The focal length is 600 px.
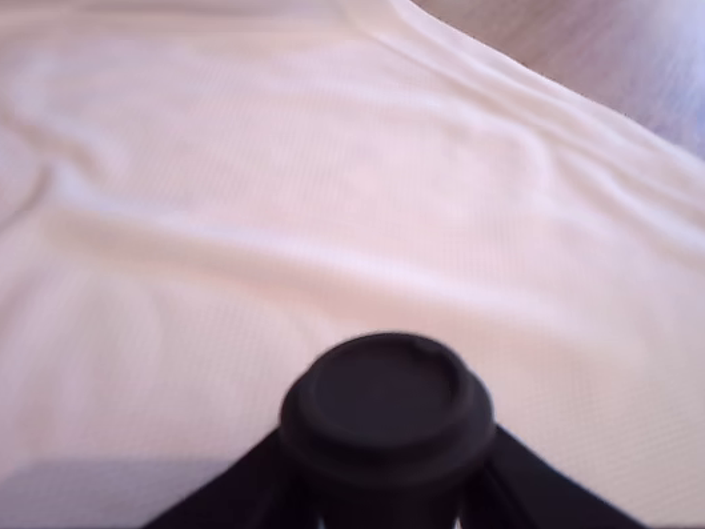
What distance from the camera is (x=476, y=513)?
0.334ft

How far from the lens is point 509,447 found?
10.3 centimetres

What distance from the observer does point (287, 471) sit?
97 millimetres

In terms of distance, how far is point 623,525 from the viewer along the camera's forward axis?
0.08 meters

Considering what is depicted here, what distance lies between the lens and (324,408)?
86 mm

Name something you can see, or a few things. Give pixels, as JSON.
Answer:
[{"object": "grey capsule", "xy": [387, 423]}]

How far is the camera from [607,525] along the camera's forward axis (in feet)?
0.25
